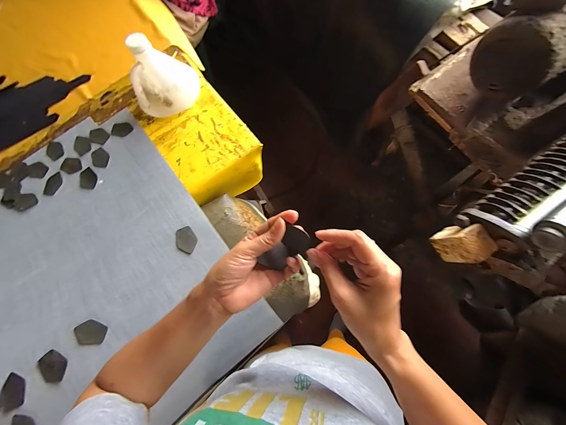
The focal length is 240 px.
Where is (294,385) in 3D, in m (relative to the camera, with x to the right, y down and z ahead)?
(0.014, 0.214, 0.298)

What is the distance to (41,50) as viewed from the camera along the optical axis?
0.67 metres

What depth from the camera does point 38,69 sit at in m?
0.67

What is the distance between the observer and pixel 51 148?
1.964 feet

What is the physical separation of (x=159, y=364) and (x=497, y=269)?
451 mm

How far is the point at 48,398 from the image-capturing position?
410mm

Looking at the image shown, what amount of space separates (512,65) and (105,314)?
929mm

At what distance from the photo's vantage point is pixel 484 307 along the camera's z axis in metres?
1.25

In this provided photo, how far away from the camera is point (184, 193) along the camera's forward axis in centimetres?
52.4

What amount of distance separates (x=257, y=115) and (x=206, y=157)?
1.15 metres

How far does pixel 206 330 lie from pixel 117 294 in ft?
0.98

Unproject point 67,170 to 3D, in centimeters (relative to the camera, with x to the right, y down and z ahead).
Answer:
(-51.3, -10.0, 57.4)

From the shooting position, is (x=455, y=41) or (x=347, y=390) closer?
(x=347, y=390)

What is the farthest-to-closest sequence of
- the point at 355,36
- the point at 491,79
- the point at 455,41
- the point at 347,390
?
the point at 355,36 → the point at 455,41 → the point at 491,79 → the point at 347,390

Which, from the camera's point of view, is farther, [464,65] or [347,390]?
[464,65]

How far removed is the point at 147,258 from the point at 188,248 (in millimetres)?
81

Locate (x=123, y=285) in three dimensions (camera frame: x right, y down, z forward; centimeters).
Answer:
(-31.0, 14.1, 46.8)

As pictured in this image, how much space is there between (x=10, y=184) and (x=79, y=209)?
0.700ft

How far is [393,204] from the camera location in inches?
53.55

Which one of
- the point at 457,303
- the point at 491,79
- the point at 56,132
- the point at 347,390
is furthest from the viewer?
the point at 457,303

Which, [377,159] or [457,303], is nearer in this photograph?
[377,159]

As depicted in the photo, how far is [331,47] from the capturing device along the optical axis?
933 mm

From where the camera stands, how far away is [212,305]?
10.41 inches
